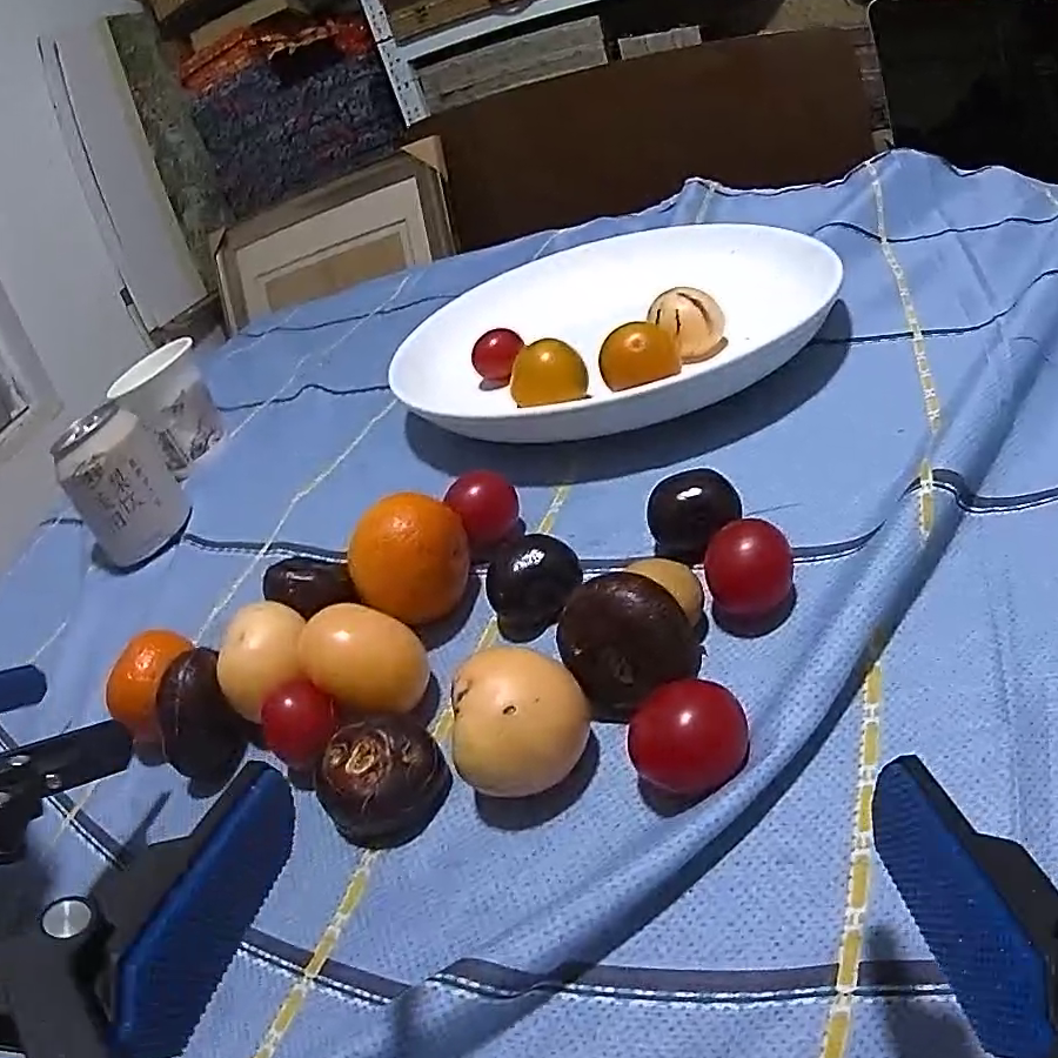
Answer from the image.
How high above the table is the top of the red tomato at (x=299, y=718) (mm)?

about 27 mm

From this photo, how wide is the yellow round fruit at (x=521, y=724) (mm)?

about 36 mm

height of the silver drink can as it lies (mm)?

about 87 mm

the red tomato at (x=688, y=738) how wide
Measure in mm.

about 30 mm

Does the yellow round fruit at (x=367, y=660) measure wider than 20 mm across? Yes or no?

yes

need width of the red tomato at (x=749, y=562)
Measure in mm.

about 27 mm

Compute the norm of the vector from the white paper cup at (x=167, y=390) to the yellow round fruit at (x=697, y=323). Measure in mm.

about 348 mm

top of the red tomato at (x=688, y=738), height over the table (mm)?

about 25 mm

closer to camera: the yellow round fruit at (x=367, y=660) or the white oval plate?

the yellow round fruit

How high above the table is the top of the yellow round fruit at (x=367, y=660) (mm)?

about 37 mm

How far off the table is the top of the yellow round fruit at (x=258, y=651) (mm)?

about 38 mm

